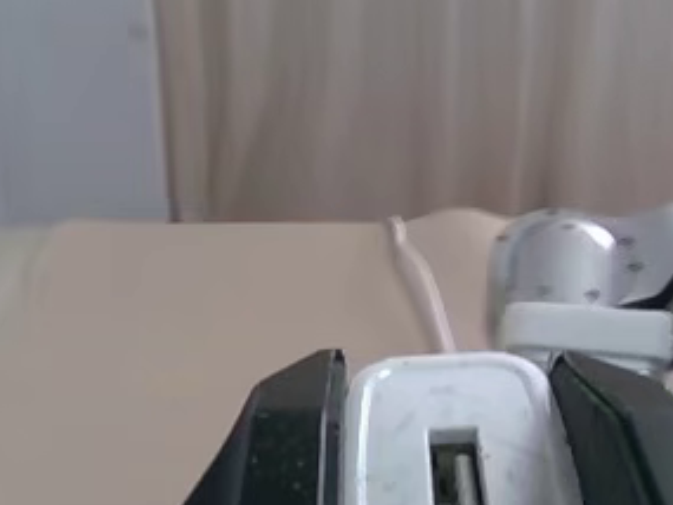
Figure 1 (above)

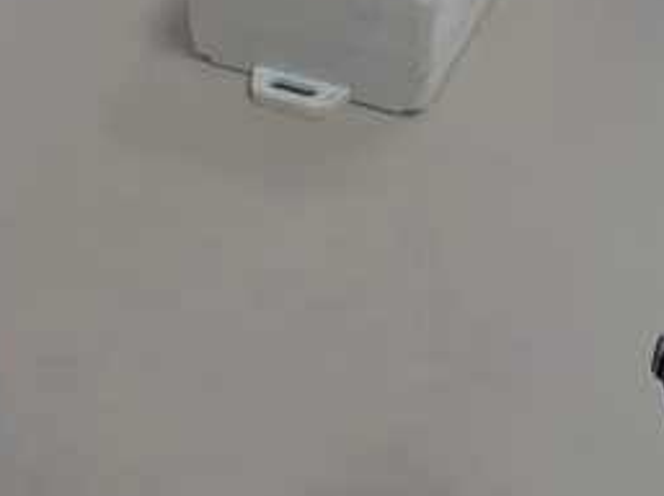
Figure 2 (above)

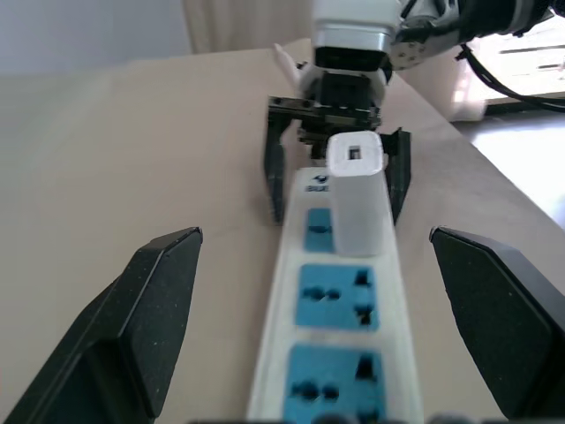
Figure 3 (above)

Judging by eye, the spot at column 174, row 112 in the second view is 22.9 cm from the camera.
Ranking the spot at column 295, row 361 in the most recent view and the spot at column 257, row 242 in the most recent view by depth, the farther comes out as the spot at column 257, row 242 in the most recent view.
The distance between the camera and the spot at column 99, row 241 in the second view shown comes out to 20.1 cm.
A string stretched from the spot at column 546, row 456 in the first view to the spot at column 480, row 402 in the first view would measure 0.9 cm.
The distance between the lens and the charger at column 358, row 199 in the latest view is 14.9 cm.
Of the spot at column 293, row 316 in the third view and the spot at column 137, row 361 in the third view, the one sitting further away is the spot at column 293, row 316 in the third view.
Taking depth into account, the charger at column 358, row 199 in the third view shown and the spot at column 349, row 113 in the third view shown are 10.9 cm apart.
